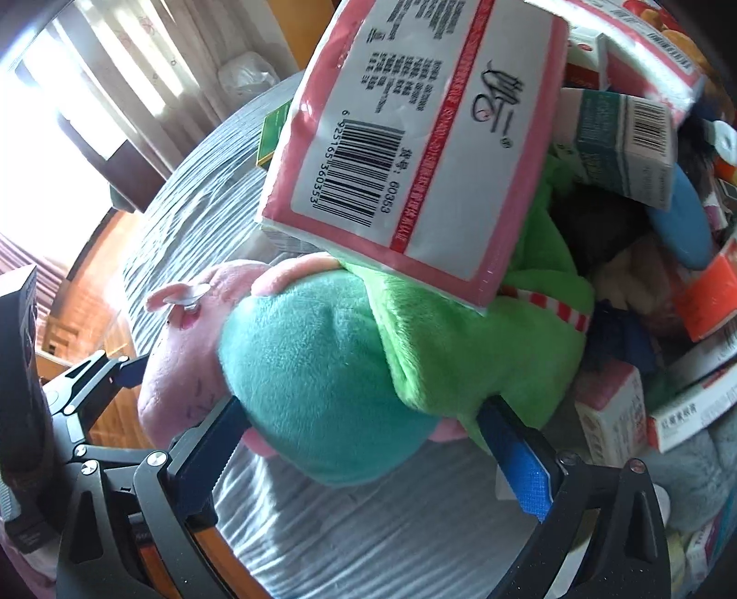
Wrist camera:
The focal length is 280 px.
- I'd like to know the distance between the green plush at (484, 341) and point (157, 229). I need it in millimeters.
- 391 mm
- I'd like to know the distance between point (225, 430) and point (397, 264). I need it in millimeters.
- 82 mm
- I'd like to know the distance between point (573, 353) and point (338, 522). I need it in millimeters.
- 143 mm
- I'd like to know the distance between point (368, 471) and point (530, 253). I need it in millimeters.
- 107 mm
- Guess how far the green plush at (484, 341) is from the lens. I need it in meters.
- 0.087 m
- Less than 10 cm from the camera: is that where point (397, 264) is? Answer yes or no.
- yes
